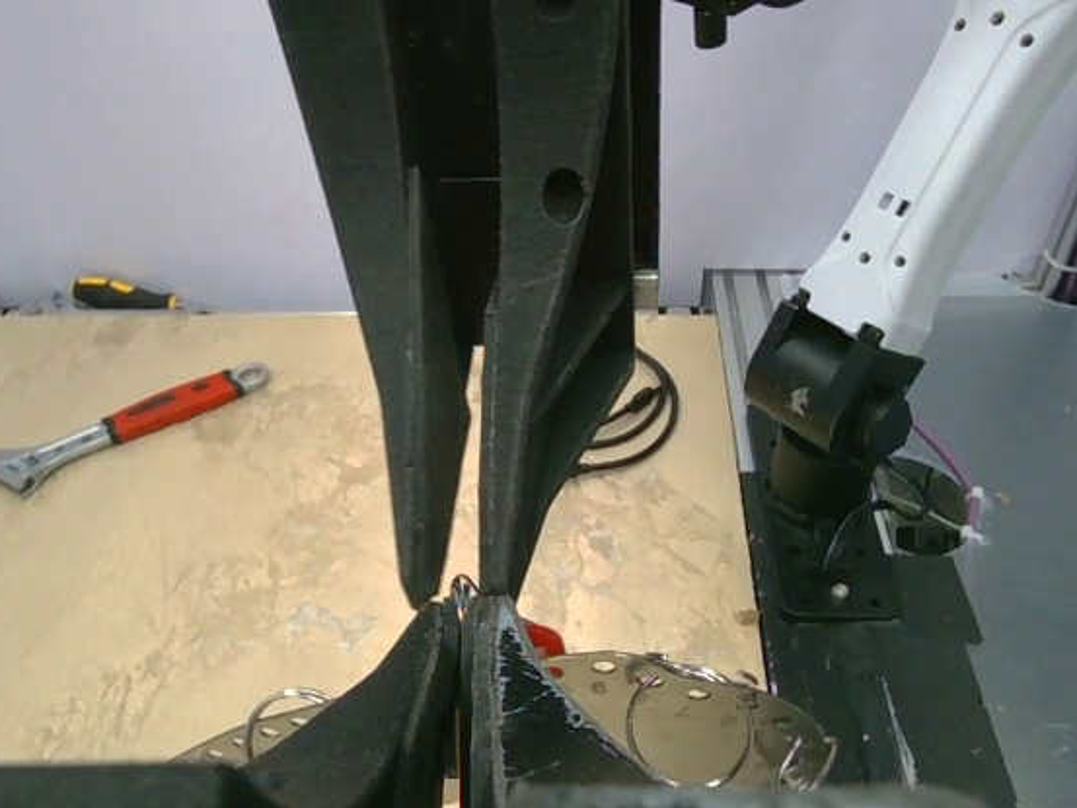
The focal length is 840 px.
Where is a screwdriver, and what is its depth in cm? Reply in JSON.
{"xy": [98, 291], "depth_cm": 83.7}
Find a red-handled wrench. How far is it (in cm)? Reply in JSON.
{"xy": [12, 466], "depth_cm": 63.1}
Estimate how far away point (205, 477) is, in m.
0.629
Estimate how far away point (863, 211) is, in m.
0.440
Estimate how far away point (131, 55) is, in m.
0.692
